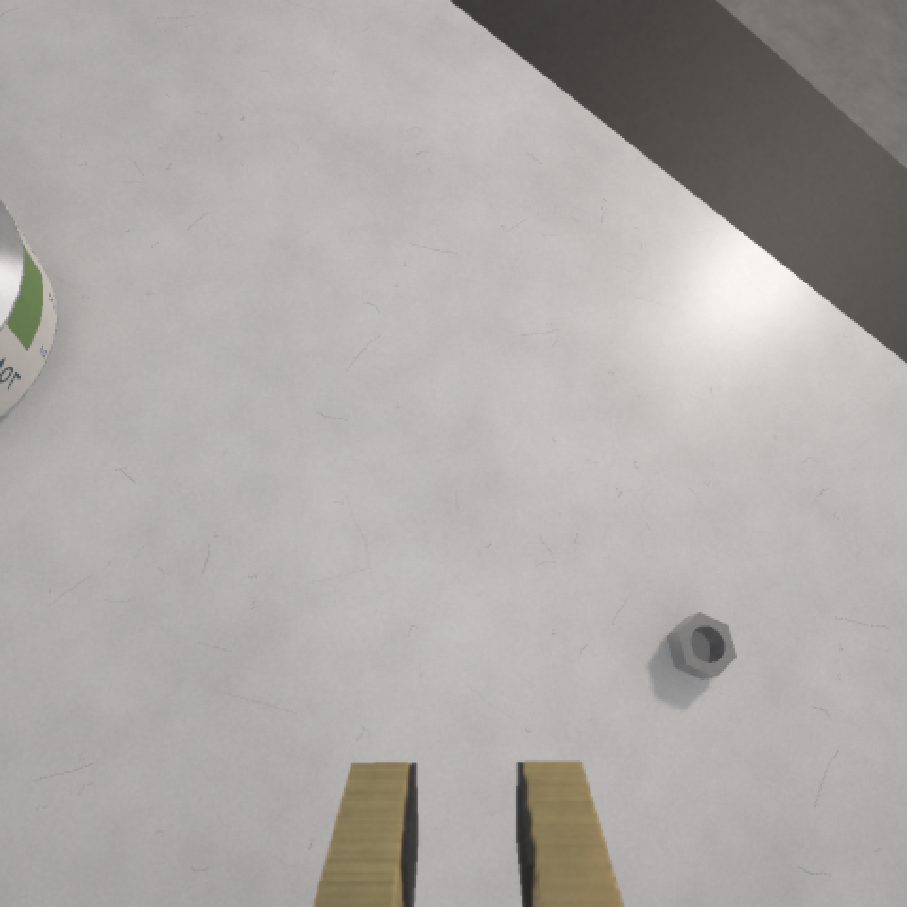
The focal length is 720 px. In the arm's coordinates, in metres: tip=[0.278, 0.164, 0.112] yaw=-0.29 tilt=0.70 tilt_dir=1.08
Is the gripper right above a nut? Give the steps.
Nut: at (715, 639)
Where the gripper would land if it went straight down: (409, 778)
Error right in the image ≈ 0.089 m
Error up in the image ≈ 0.037 m
Image right, in the arm's axes = (cos(yaw), sin(yaw)) = (cos(-0.29), sin(-0.29)) = (0.958, -0.286)
Image up, in the arm's axes = (-sin(yaw), cos(yaw)) = (0.286, 0.958)
Move = error right × image right + error up × image up = 0.089 × (0.958, -0.286) + 0.037 × (0.286, 0.958) = (0.096, 0.010) m
Goal = tip + move = (0.278, 0.164) + (0.096, 0.010) = (0.374, 0.174) m
Distance to move = √(0.096² + 0.010²) = 0.097 m
Lined up (within 0.02 m)? 0.097 ≥ 0.02, so no
